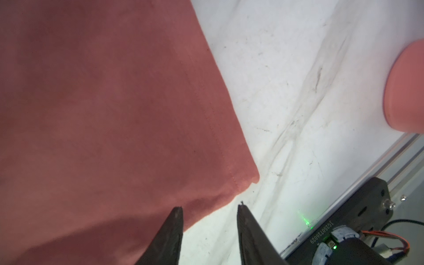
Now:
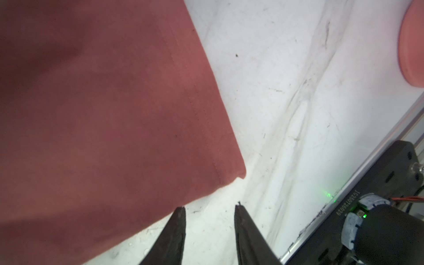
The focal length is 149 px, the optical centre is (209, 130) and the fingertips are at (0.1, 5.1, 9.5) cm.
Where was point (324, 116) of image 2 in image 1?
[307, 155]
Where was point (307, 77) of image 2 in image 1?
[295, 118]
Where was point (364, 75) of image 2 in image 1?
[349, 118]
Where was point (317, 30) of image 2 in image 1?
[309, 75]
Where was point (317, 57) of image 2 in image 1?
[307, 100]
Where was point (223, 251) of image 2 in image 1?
out of view
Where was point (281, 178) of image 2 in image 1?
[261, 210]
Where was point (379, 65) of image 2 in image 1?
[364, 110]
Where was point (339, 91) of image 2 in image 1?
[324, 132]
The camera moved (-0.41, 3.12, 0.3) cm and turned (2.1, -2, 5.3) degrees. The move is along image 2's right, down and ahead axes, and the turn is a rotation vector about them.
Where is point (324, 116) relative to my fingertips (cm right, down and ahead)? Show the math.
Match in image 1: (307, 155)
Lens distortion: small, but non-square pixels can throw off triangulation
Estimated depth ≈ 14.4 cm
Right of the camera = (x − centre x) × depth ÷ focal length = (324 − 209) × 14.4 ÷ 149 = 11.1 cm
Down from the camera = (y − centre y) × depth ÷ focal length = (116 − 130) × 14.4 ÷ 149 = -1.4 cm
From the fingertips = (right, down, depth) − fingertips = (11.1, -1.4, 14.4) − (0.1, 5.1, 9.5) = (11.0, -6.5, 4.9) cm
If I closed now, would that point be between the fingertips? no
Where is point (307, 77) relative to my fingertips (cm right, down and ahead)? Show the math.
Match in image 1: (295, 118)
Lens distortion: small
With the camera's turn undone = (295, 118) rotated by (-2.1, 2, -5.3) degrees = (301, 115)
Disparity in y = 115 − 77 = 38 px
Pixels from centre = 115 − 130 = -15 px
Depth = (focal length × move down − pixels from centre × move ahead) ÷ disparity = (149 × 3.12 − (-15) × 0.3) ÷ 38 = (464.88 − (-4.5)) ÷ 38 = 469.38 ÷ 38 = 12.4 cm
Right of the camera ≈ 8.2 cm
Down from the camera ≈ -4.1 cm
From the fingertips = (right, down, depth) − fingertips = (8.2, -4.1, 12.4) − (0.1, 5.1, 9.5) = (8.1, -9.2, 2.9) cm
If I closed now, would that point be between the fingertips? no
